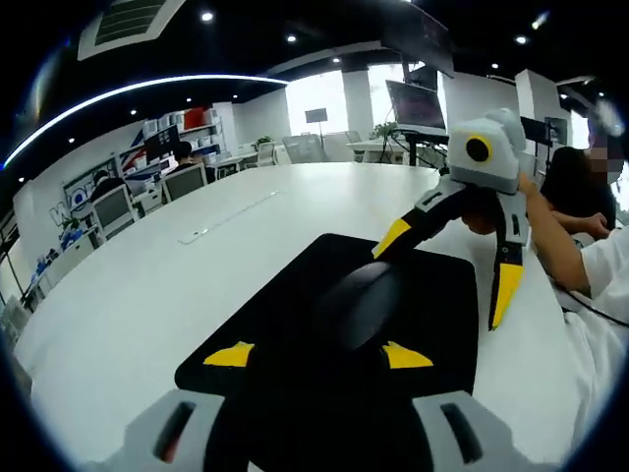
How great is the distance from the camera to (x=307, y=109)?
14.713ft

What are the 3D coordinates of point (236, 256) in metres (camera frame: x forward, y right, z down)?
(0.269, -0.113, 0.009)

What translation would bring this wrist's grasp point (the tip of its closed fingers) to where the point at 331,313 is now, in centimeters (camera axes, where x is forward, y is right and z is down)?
(0.8, 1.1, -0.8)

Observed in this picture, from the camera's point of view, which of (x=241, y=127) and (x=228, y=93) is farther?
(x=241, y=127)

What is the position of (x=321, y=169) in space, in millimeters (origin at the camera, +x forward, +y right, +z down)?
(739, 13, -301)

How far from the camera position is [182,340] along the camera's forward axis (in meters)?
0.149

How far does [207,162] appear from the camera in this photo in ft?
13.834

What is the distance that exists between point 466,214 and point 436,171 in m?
0.561

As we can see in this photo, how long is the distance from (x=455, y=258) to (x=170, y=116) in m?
5.324

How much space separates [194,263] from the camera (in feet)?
0.873

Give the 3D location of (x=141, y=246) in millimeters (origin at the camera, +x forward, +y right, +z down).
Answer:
(364, -429, -8)

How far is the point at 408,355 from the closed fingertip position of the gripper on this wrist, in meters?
0.061

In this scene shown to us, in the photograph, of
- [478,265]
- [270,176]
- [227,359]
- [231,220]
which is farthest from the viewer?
[270,176]

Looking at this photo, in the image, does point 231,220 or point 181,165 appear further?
point 181,165

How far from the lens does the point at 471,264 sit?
0.190 m

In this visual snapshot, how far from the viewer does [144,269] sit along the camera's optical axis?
0.872 ft

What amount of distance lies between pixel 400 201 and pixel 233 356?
38.6 centimetres

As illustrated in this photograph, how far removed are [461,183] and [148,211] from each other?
2.649m

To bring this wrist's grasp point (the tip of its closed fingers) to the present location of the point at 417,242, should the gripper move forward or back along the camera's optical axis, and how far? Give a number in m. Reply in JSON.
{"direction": "forward", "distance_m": 0.060}

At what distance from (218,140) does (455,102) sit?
5611mm

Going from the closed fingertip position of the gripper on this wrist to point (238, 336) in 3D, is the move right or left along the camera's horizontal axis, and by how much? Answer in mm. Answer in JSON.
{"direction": "left", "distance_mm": 64}

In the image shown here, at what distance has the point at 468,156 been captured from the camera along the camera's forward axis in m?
0.137

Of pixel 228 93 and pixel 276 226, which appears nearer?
pixel 276 226

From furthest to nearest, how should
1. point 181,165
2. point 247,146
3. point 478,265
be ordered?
1. point 247,146
2. point 181,165
3. point 478,265

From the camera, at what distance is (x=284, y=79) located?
13.154 ft

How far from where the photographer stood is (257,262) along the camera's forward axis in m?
0.250

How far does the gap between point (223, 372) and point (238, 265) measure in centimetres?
18.8
